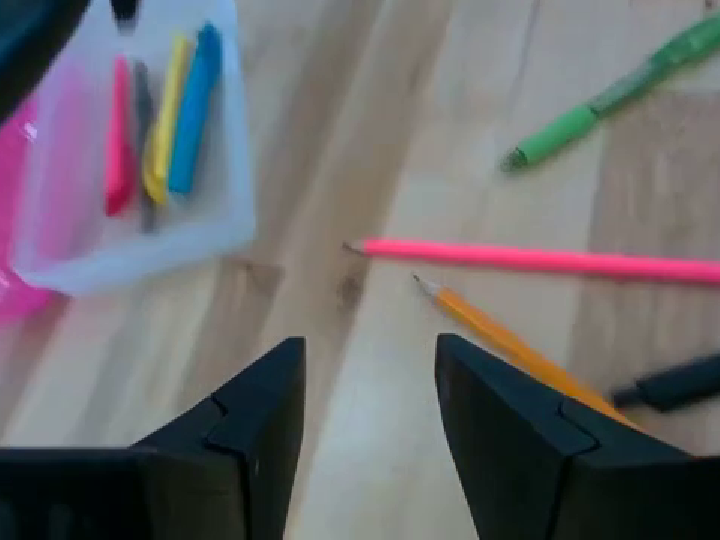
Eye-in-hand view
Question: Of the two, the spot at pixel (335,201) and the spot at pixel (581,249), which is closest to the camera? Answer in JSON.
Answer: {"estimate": "spot at pixel (581,249)"}

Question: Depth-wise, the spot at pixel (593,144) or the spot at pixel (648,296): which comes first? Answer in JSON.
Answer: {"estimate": "spot at pixel (648,296)"}

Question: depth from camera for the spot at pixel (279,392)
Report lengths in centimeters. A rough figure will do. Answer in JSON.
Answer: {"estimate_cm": 8}

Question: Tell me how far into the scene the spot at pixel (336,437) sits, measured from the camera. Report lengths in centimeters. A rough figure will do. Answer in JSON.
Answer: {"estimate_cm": 20}

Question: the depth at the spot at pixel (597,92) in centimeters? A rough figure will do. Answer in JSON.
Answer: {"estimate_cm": 23}

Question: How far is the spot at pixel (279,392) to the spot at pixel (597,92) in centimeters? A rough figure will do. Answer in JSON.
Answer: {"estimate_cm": 22}

